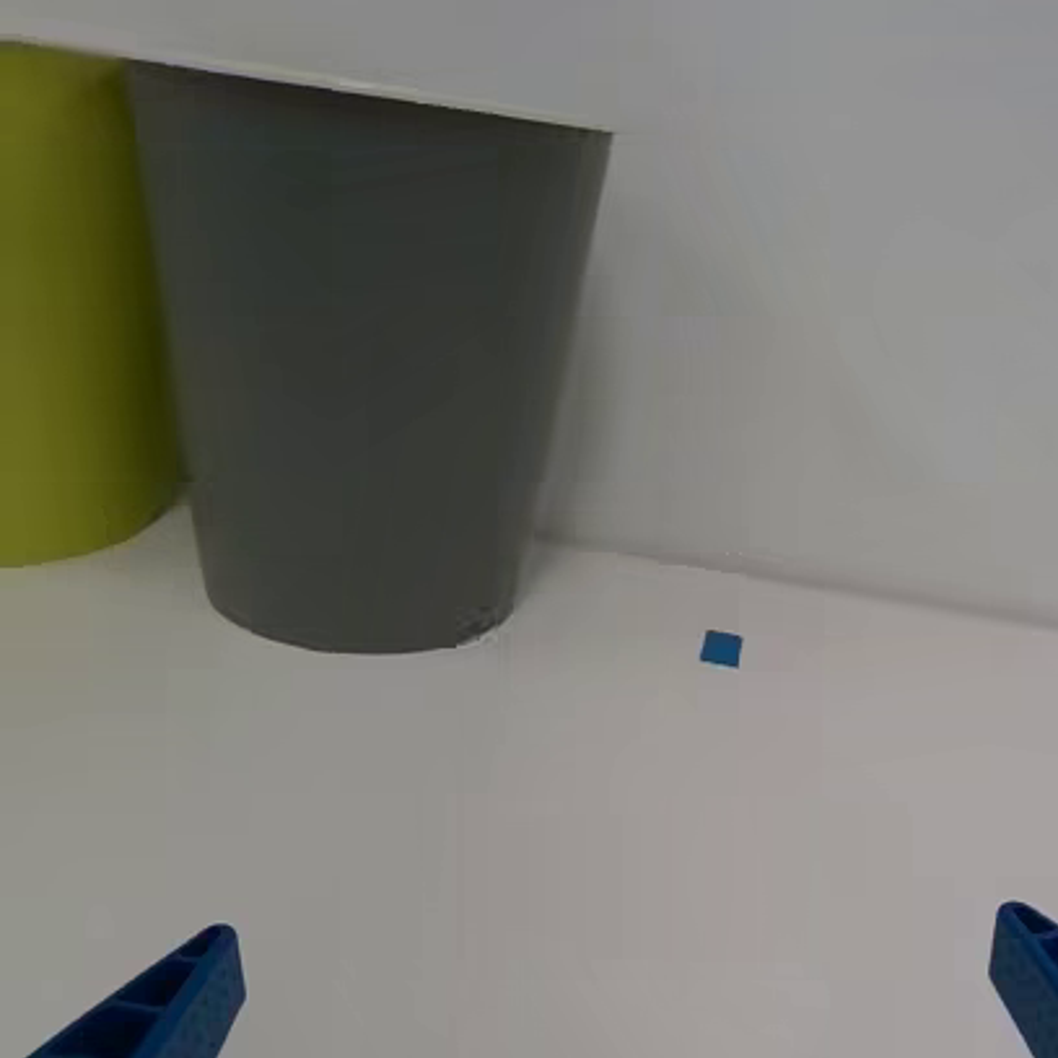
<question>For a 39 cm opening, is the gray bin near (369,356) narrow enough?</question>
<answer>Yes</answer>
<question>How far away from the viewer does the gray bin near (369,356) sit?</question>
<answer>It's 15.4 in away.</answer>
